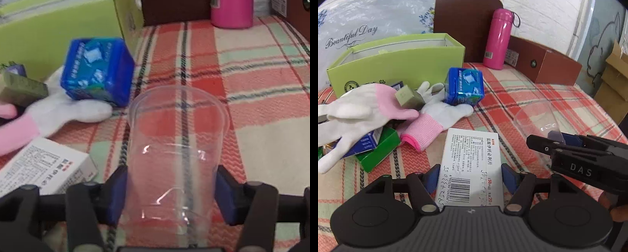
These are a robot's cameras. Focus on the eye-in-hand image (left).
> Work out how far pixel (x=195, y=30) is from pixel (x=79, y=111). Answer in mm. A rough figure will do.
Between pixel (x=195, y=30) and pixel (x=79, y=111), the distance is 223 mm.
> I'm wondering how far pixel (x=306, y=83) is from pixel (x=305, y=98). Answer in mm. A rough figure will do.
The direct distance between pixel (x=305, y=98) and pixel (x=306, y=83) works out to 28 mm.
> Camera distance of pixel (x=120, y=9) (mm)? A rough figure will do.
The distance between the lens and pixel (x=120, y=9) is 308 mm.
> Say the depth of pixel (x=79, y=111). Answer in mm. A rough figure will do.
Seen from the camera, pixel (x=79, y=111) lies at a depth of 258 mm.
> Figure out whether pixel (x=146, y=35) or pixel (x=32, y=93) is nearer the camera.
Looking at pixel (x=32, y=93) and pixel (x=146, y=35), the camera sits closer to pixel (x=32, y=93).
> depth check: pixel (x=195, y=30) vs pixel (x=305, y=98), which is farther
In terms of distance to the camera, between pixel (x=195, y=30) and pixel (x=305, y=98) the larger belongs to pixel (x=195, y=30).
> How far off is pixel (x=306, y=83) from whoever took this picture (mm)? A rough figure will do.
The picture puts pixel (x=306, y=83) at a depth of 257 mm.
